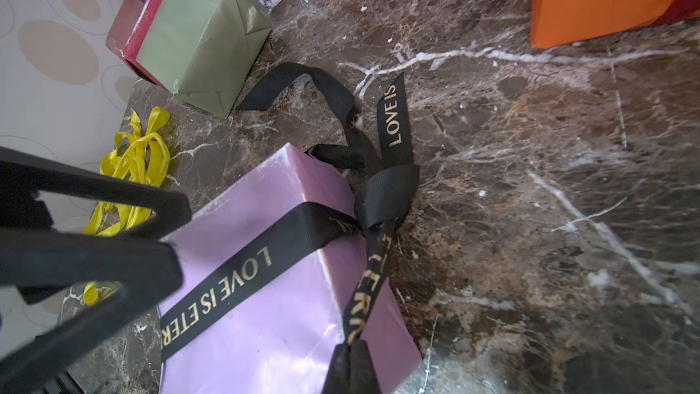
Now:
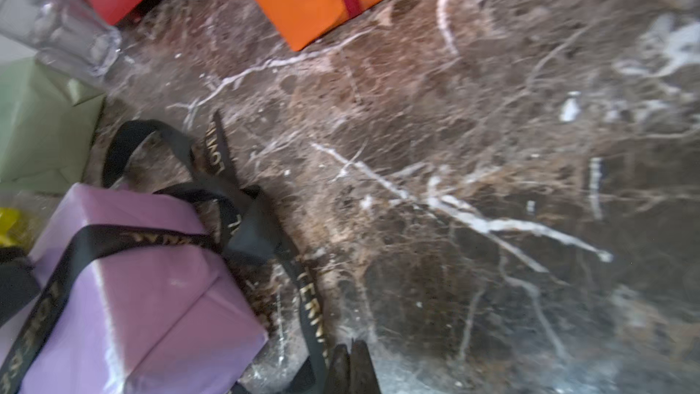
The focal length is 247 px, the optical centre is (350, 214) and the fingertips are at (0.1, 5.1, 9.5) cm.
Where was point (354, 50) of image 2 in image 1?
[637, 73]
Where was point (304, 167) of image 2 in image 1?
[510, 197]
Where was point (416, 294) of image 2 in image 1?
out of view
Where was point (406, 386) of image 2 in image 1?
out of view
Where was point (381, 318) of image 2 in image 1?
out of view
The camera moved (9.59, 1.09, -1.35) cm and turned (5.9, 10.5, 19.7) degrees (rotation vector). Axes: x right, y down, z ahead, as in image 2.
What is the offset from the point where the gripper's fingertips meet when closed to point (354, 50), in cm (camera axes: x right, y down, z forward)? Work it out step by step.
Same point in image 1: (637, 73)
Lens distortion: small
Without the rotation = (637, 73) rotated by (-5.9, -10.5, -19.7) degrees = (492, 59)
Disparity in x = 492 - 354 = 138 px
Pixels from centre = 492 - 350 = 142 px
Depth = (focal length * move right - pixels from centre * move ahead) / disparity = (247 * 9.59 - 142 * (-1.35)) / 138 = (2368.73 - (-191.7)) / 138 = 2560.43 / 138 = 18.6 cm
Right of the camera: about 0.3 cm
Down from the camera: about -11.4 cm
From the fingertips = (right, down, depth) - fingertips = (0.3, -11.4, 18.6) - (0.1, 5.1, 9.5) = (0.2, -16.5, 9.1) cm
Between the fingers? no
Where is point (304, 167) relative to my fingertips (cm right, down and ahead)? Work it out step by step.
Same point in image 1: (510, 197)
Lens distortion: small
Without the rotation = (510, 197) rotated by (-5.9, -10.5, -19.7) degrees = (442, 182)
Disparity in x = 442 - 304 = 138 px
Pixels from centre = 442 - 350 = 92 px
Depth = (focal length * move right - pixels from centre * move ahead) / disparity = (247 * 9.59 - 92 * (-1.35)) / 138 = (2368.73 - (-124.2)) / 138 = 2492.93 / 138 = 18.1 cm
Right of the camera: about -3.3 cm
Down from the camera: about -3.2 cm
From the fingertips = (right, down, depth) - fingertips = (-3.3, -3.2, 18.1) - (0.1, 5.1, 9.5) = (-3.4, -8.3, 8.6) cm
Between the fingers? no
